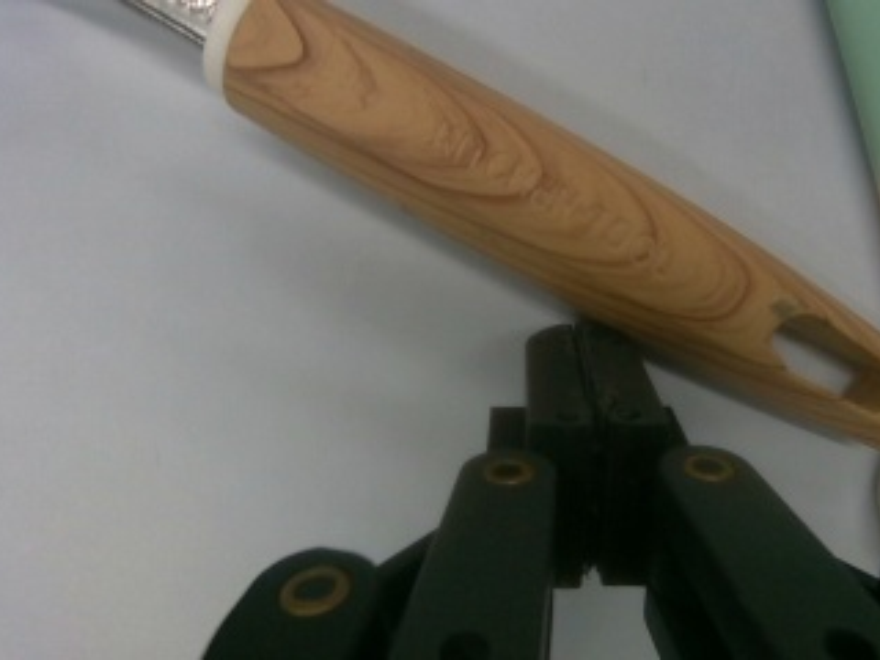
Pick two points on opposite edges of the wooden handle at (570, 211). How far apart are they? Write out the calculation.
True span ≈ 2.6 cm
Edge pixels: (533, 276), (603, 155)
Span in pixels = √((603 − 533)² + (276 − 155)²) = 140 px
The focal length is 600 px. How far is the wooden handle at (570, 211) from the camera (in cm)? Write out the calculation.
Depth = focal length × true span / span in pixels = 600 × 2.6 / 140 = 11.1 cm
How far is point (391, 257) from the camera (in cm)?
12.4
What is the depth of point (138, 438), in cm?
13.3
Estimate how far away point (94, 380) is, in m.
0.131
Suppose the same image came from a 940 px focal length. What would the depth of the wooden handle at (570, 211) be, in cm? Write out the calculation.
Depth = focal length × true span / span in pixels = 940 × 2.6 / 140 = 17.5 cm
